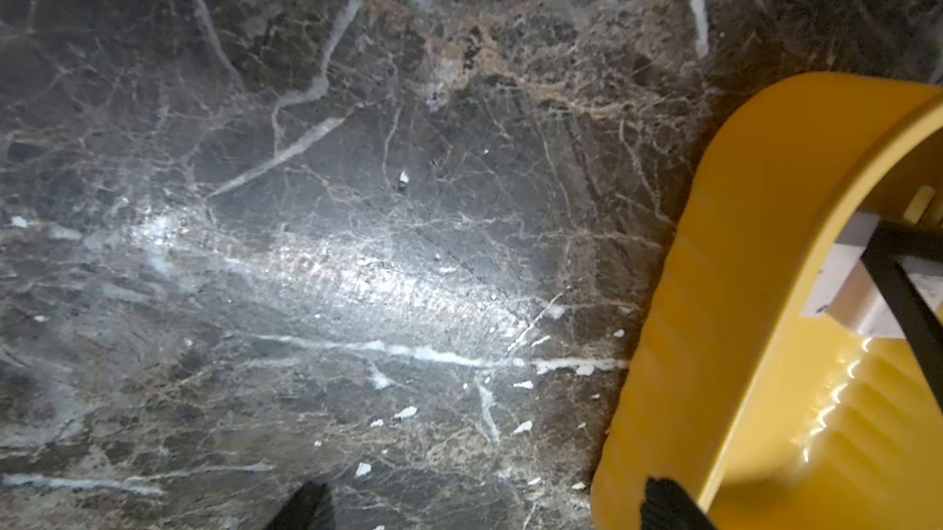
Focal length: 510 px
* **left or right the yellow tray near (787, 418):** right
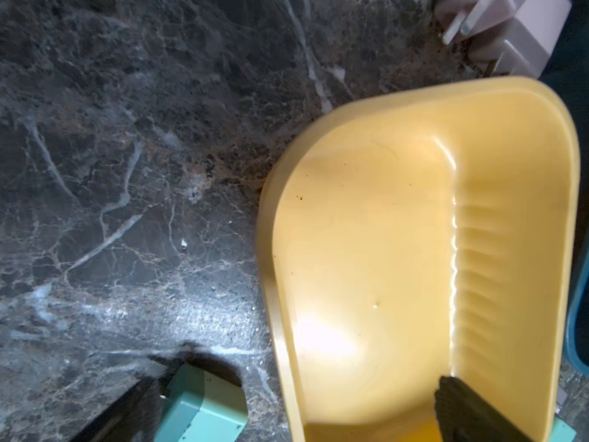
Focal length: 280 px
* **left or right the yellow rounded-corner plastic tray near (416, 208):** right
